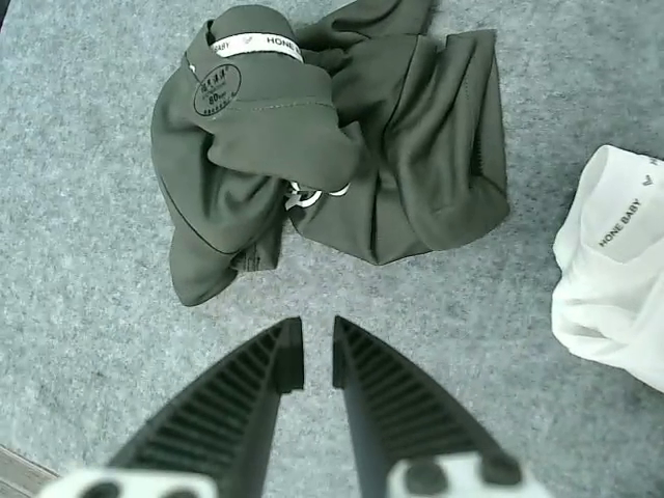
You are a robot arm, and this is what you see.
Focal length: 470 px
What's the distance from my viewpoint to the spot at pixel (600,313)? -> 18.1 centimeters.
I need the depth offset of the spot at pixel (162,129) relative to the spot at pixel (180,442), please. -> 12.2 centimeters.
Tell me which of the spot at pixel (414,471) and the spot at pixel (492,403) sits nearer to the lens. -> The spot at pixel (414,471).
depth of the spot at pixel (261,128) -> 18.4 centimeters.
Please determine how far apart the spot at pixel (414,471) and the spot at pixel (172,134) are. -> 17.4 centimeters.
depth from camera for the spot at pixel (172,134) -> 20.6 centimeters.
